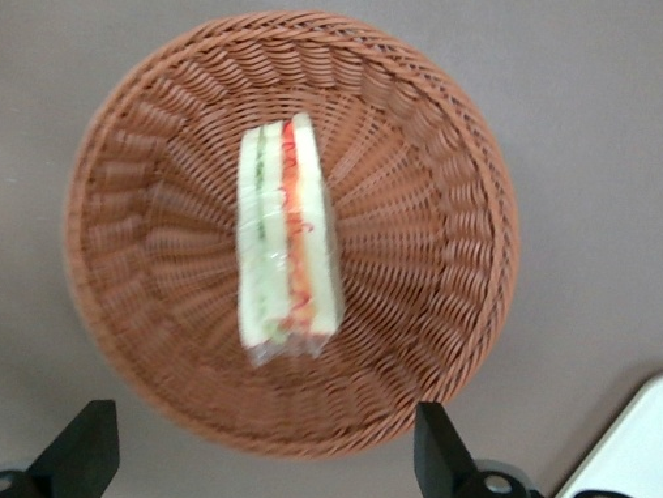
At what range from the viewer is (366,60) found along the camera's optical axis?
11.88 inches

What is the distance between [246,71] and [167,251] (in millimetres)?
141

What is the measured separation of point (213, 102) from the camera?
1.134 feet

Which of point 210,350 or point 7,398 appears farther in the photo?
point 7,398

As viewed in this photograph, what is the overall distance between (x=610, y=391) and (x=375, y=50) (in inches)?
12.04

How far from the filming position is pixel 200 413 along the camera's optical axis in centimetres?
35.6

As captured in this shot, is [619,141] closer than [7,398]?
Yes

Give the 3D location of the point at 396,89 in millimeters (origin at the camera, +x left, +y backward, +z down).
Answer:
(-39, -311, -97)

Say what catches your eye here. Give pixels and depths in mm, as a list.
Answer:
- basket (460, 188): 331 mm
- sandwich (286, 241): 275 mm

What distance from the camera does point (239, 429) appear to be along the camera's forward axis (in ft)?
1.171

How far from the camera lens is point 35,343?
15.89 inches

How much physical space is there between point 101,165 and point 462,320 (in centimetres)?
25.8

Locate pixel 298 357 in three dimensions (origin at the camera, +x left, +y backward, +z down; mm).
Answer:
(25, -381, 82)

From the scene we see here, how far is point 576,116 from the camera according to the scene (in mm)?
351

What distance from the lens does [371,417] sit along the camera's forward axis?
35.1 cm

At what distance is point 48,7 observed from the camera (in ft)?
1.142

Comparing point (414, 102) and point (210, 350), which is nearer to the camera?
point (414, 102)

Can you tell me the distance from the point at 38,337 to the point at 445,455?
1.285 feet
